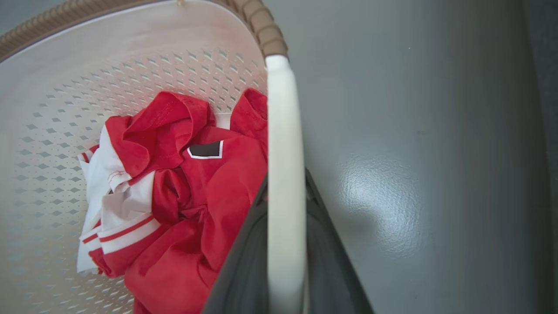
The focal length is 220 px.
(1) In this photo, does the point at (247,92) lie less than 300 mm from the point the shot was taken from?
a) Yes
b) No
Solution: a
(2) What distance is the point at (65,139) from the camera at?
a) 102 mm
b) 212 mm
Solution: b
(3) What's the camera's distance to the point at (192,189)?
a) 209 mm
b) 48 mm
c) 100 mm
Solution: a
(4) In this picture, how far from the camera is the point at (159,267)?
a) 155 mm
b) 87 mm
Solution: a
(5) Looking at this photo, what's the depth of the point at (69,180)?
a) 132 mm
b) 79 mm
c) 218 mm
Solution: c
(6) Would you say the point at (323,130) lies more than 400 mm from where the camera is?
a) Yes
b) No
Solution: b
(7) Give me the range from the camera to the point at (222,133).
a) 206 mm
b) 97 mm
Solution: a
